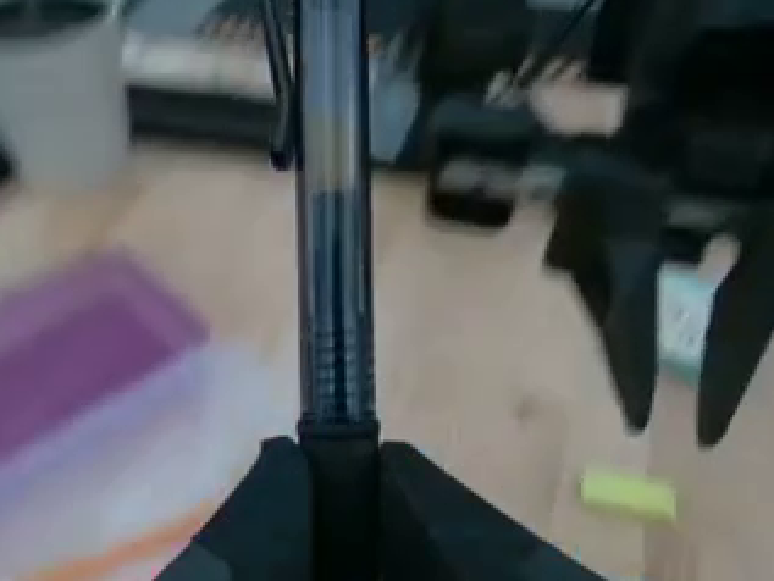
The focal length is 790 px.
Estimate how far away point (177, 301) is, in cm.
51.9
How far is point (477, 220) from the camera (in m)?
0.309
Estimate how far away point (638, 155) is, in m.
0.255
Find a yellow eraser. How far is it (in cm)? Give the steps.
Location: (614, 491)
Edge pixels: (583, 483), (676, 505)
Size in the image = √((676 − 583)² + (505 − 483)²) = 96 px
Physical size ≈ 4.9 cm
Depth = focal length × physical size ÷ size in the image = 790 × 4.9 ÷ 96 = 40.3 cm
